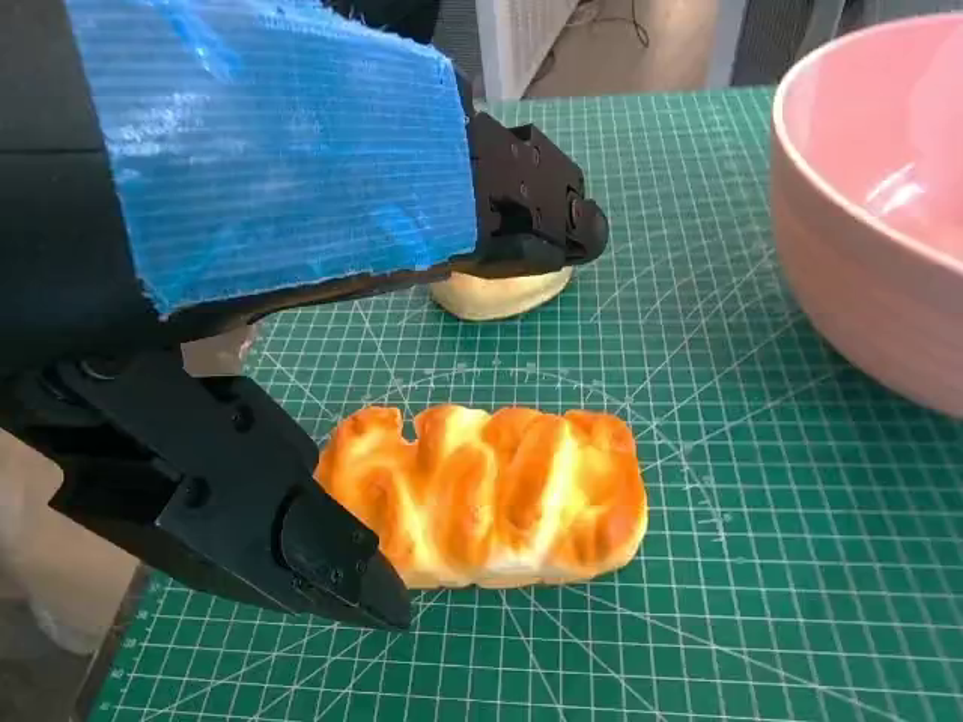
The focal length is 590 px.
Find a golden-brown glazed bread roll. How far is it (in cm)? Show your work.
Position in the image: (509, 497)
Edges: (482, 411), (482, 585)
Size in pixels = 585 - 411 = 174 px
Physical size ≈ 5.9 cm
Distance from the camera = focal length · physical size / size in pixels = 590 · 5.9 / 174 = 20.0 cm
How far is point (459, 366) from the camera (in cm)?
28.0
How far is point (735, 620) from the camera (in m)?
0.194
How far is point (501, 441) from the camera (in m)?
0.201
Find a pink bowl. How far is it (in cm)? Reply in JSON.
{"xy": [867, 112], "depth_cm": 27.5}
